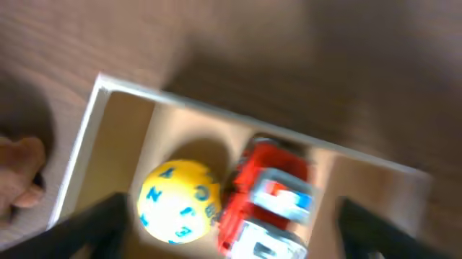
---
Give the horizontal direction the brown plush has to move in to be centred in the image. right
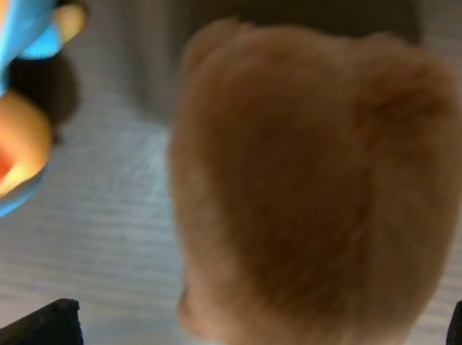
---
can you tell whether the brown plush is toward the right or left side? right
